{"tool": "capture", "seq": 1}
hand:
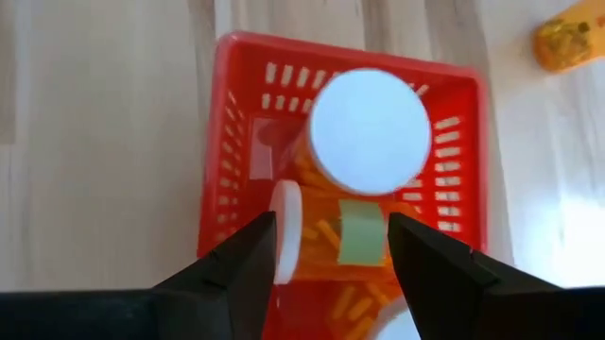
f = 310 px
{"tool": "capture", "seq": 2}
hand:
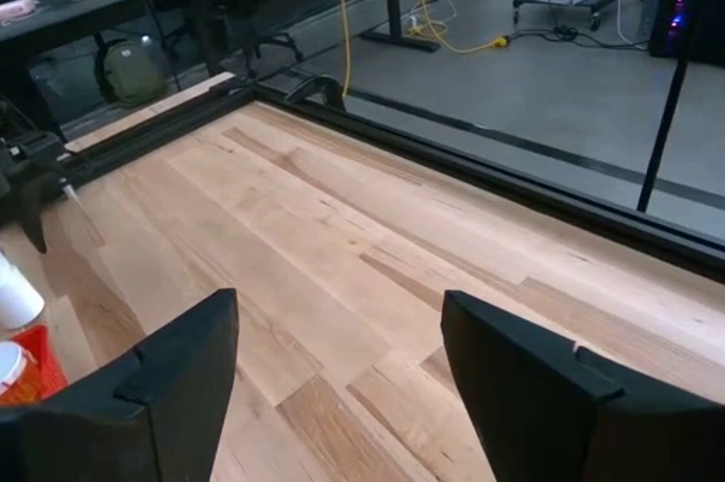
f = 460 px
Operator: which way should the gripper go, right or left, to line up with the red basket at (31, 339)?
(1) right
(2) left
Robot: (2)
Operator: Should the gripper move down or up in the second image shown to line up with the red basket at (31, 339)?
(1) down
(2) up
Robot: (1)
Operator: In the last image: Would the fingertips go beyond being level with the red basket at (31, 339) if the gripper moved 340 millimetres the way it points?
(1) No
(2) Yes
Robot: (2)
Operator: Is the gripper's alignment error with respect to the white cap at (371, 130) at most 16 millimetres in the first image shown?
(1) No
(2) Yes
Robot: (1)
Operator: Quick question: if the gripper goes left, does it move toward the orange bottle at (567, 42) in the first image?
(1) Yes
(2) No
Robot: (2)
